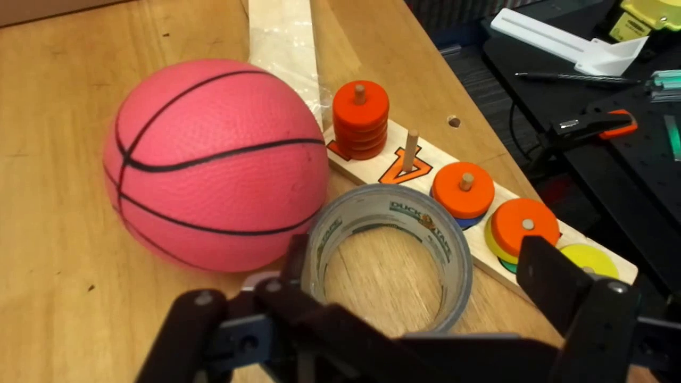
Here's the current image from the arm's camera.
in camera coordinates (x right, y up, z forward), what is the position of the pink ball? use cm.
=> [-5.3, 1.2, 16.6]
